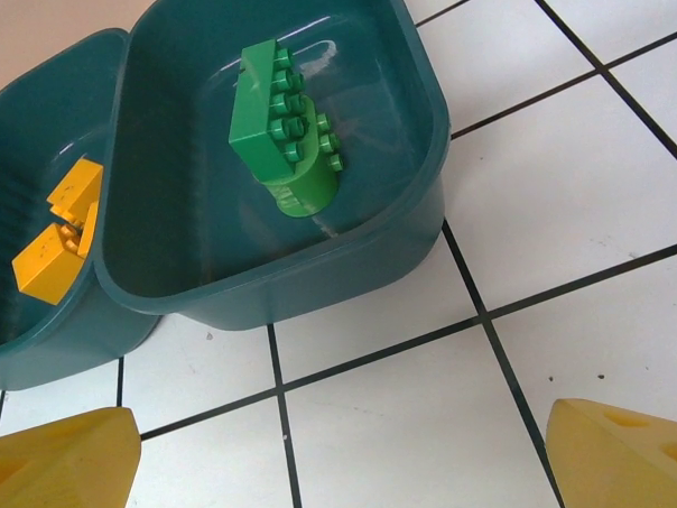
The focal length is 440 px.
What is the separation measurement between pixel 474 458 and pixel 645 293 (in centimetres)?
9.1

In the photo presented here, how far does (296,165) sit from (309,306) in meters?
0.071

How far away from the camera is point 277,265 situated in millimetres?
157

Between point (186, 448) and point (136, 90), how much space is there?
207 millimetres

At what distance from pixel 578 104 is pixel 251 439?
8.84 inches

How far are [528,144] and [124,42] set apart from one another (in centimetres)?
26.7

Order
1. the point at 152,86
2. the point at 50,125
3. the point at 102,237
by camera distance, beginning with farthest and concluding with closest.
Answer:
the point at 50,125 → the point at 152,86 → the point at 102,237

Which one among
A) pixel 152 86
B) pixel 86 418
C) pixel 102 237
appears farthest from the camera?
pixel 152 86

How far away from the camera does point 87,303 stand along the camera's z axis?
203 millimetres

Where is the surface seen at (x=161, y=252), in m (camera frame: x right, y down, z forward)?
(-0.093, -0.001, 0.230)

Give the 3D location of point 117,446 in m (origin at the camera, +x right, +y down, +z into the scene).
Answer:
(-0.043, 0.037, 0.083)

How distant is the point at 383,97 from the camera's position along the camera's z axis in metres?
0.266

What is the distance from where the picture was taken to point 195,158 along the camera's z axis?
0.296m

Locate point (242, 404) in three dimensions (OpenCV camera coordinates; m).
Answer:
(-0.047, 0.073, 0.213)

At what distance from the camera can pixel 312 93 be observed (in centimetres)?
29.3

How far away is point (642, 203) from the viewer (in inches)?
7.29

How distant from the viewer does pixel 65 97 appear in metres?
0.348

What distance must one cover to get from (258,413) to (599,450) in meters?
0.162

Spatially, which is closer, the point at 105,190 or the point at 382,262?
the point at 382,262

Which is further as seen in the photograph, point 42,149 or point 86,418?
point 42,149

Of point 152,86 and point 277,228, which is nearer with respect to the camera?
point 277,228

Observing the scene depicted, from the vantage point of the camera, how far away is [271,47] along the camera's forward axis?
0.720 ft

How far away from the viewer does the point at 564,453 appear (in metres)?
0.086
